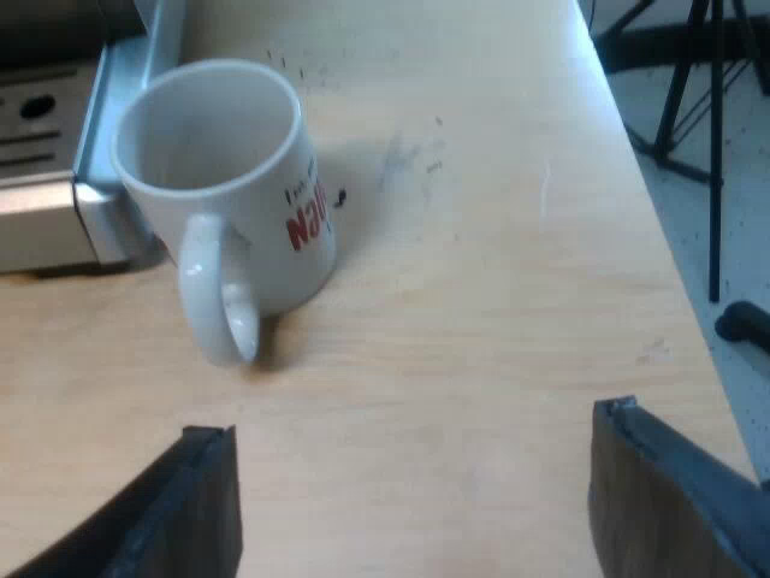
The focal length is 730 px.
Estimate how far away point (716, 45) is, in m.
1.183
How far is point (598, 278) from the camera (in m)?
0.364
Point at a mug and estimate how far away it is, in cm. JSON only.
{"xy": [214, 161], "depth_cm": 37.3}
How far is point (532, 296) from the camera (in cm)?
36.2
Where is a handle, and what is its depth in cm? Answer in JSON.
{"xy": [214, 285], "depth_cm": 29.0}
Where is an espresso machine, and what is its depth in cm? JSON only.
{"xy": [76, 57], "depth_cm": 41.4}
